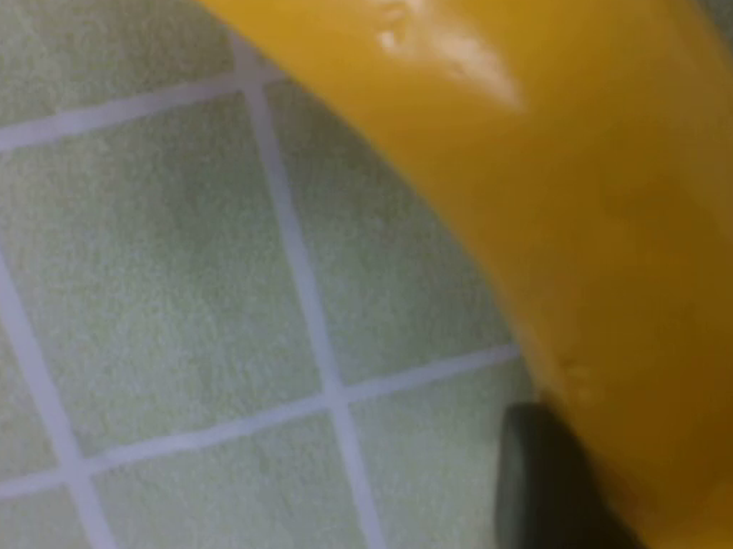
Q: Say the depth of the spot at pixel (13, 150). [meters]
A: 0.115 meters
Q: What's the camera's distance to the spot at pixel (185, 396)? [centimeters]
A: 12.8 centimeters
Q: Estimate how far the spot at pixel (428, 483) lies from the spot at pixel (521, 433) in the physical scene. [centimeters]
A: 3.9 centimeters
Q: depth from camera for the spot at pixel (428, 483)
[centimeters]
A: 14.0 centimeters
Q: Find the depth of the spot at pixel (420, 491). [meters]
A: 0.140 meters
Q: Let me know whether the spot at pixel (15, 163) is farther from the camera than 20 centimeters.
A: no
